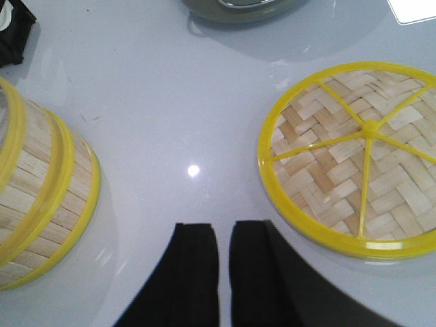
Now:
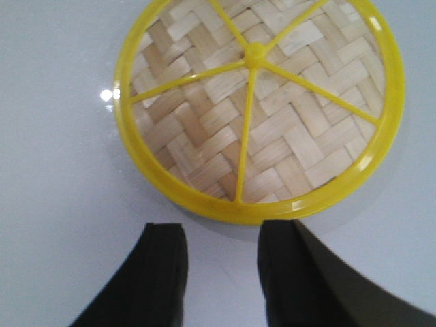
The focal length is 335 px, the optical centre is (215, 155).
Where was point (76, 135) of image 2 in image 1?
[226, 184]
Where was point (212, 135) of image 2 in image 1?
[337, 185]
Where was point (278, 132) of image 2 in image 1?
[392, 185]
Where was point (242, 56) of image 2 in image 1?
[359, 130]
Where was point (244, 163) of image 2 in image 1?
[364, 207]
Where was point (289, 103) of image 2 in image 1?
[399, 164]
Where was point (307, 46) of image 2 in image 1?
[410, 124]
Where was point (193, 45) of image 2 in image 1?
[318, 122]
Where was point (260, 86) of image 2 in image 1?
[375, 151]
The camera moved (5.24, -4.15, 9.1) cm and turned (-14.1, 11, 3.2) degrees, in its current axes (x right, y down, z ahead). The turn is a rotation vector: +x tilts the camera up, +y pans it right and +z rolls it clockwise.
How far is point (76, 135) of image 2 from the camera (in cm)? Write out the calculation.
Same point in image 1: (226, 184)
Lens distortion: small
With the camera's turn undone = (226, 184) rotated by (14.1, -11, -3.2) degrees = (160, 102)
Shift in x = 160 - 76 = 84 px
Pixels from centre = 160 - 215 = -55 px
Depth = (focal length * move right - pixels from centre * move ahead) / shift = (335 * 5.24 - (-55) * 9.1) / 84 = (1755.4 - (-500.5)) / 84 = 2255.9 / 84 = 26.9 cm
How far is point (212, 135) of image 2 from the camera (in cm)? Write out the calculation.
Same point in image 1: (337, 185)
Lens distortion: small
With the camera's turn undone = (337, 185) rotated by (14.1, -11, -3.2) degrees = (268, 98)
Shift in x = 268 - 212 = 56 px
Pixels from centre = 268 - 215 = 53 px
Depth = (focal length * move right - pixels from centre * move ahead) / shift = (335 * 5.24 - 53 * 9.1) / 56 = (1755.4 - 482.3) / 56 = 1273.1 / 56 = 22.7 cm
